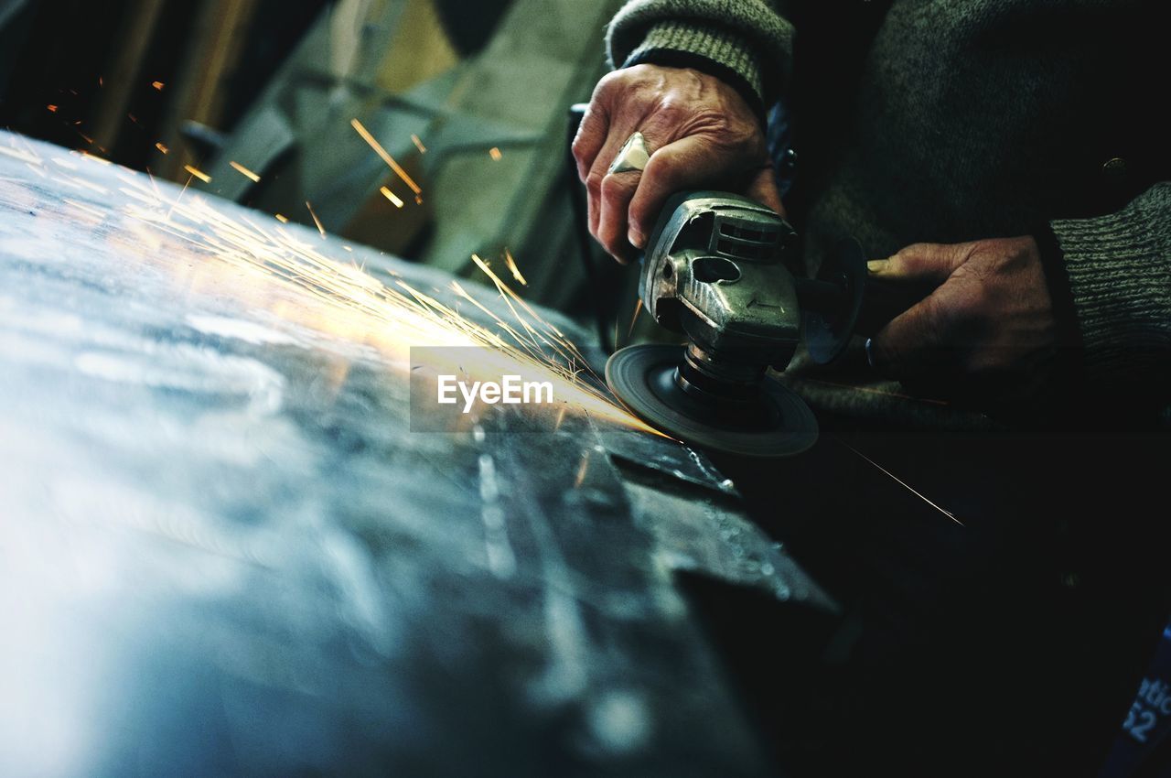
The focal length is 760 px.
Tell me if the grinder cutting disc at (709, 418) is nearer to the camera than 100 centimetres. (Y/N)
Y
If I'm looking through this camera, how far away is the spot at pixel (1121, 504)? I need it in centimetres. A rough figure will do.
~42 centimetres
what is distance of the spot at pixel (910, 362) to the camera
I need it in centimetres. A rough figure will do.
~42 centimetres
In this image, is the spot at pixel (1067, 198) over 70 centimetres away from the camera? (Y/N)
N
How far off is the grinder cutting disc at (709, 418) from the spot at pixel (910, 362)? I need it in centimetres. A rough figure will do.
~12 centimetres
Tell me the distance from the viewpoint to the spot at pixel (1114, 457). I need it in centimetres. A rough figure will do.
~42 centimetres
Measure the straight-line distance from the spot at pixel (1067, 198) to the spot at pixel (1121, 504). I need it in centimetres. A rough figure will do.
~18 centimetres
